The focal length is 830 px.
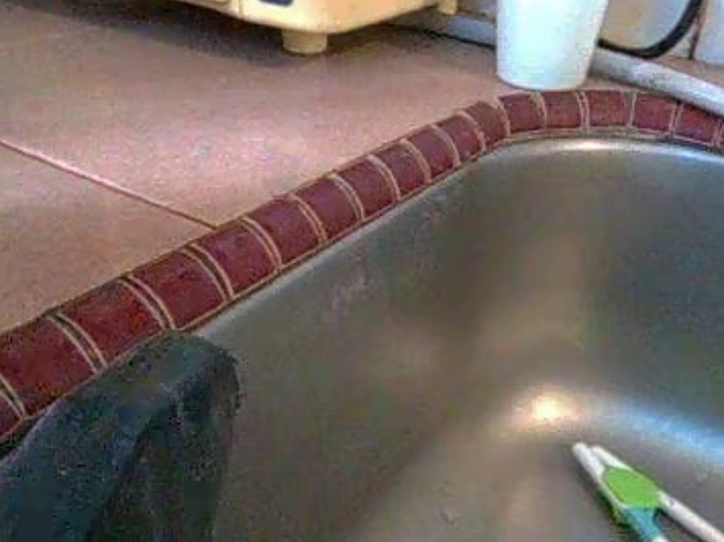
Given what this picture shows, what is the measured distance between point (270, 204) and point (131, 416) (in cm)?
16.2

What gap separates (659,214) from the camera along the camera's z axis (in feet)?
1.047

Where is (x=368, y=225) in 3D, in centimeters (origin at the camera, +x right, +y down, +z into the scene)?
(0.2, -1.4, 25.1)

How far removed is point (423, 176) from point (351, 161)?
0.028 metres

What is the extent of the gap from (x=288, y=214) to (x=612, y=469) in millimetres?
194

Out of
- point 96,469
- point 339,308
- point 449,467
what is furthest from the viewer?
point 449,467

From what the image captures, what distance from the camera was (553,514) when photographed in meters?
0.328

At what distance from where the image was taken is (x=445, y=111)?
0.995 ft

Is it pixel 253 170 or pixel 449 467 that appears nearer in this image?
pixel 253 170

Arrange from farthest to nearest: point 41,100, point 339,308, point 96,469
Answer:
point 41,100 > point 339,308 > point 96,469

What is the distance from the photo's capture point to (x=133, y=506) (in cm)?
6.9

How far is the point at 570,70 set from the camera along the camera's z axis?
12.63 inches

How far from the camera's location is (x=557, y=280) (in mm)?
327

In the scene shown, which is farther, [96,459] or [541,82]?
[541,82]

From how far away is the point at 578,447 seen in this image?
0.347m

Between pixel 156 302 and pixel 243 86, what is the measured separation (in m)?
0.145

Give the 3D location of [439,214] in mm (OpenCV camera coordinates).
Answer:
(27, -19, 283)

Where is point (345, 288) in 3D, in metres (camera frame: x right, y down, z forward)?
(-0.004, 0.005, 0.245)

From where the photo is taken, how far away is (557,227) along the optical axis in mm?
321

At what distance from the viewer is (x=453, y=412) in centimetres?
32.4

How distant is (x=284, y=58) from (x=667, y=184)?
0.164m

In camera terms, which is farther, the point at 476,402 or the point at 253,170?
the point at 476,402

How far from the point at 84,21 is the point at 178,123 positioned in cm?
12.9
